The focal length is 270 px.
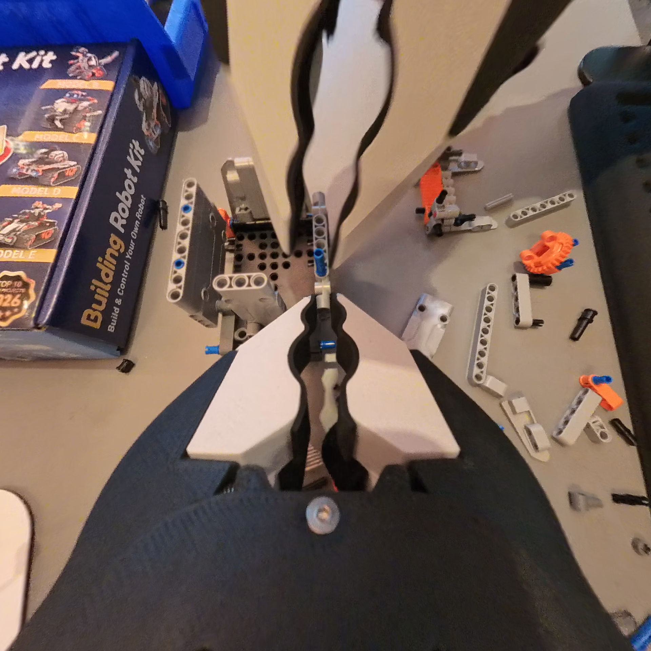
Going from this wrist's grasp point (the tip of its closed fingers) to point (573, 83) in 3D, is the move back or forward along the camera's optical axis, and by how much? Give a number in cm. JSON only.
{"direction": "forward", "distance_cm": 9.8}

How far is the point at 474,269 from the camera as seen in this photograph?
20.3cm

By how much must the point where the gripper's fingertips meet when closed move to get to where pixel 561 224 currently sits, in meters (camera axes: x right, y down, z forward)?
(0.182, -0.062, 0.059)

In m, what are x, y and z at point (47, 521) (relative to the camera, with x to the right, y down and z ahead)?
(-0.169, 0.120, 0.167)

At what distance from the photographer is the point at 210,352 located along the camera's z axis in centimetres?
16.2

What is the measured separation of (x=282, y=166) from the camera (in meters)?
0.093

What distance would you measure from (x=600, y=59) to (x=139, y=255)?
43.4 cm

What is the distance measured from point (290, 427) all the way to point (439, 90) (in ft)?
0.313

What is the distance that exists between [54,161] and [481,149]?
1.022ft

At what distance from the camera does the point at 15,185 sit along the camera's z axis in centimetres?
16.3

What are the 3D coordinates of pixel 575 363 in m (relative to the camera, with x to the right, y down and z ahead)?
(0.166, 0.025, 0.181)

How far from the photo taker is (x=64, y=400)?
0.187 m

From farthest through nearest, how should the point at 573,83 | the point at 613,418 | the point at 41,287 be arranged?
the point at 573,83
the point at 613,418
the point at 41,287

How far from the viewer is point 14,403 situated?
187mm

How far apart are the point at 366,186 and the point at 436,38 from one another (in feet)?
0.119

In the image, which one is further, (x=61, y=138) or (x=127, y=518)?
(x=61, y=138)

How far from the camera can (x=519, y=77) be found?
254 millimetres

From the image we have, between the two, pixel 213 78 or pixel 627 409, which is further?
pixel 213 78

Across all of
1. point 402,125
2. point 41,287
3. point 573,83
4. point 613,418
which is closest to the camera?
point 402,125

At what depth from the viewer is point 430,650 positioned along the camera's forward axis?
0.036m

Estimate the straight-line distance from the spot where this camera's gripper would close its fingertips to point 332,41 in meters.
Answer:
0.299

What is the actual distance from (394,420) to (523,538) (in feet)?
0.102

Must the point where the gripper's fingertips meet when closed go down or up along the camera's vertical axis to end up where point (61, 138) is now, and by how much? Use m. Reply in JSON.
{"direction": "up", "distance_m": 0.103}

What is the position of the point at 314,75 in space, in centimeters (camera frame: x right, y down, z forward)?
(-0.4, -9.6, 10.5)

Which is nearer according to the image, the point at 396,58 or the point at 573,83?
the point at 396,58

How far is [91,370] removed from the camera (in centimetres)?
19.2

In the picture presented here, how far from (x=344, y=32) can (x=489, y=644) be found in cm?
41.9
